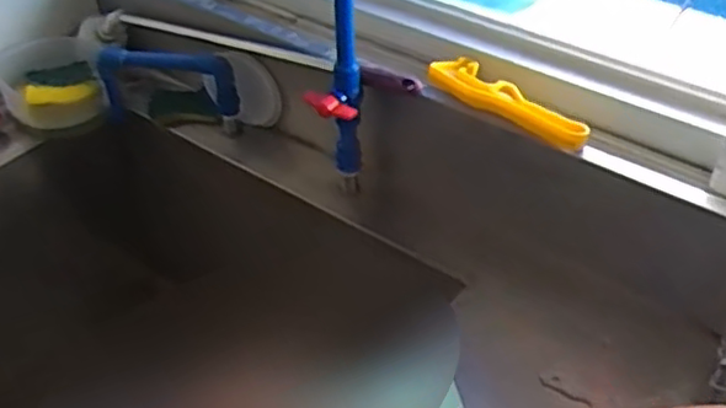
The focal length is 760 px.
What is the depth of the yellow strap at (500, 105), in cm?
81.4
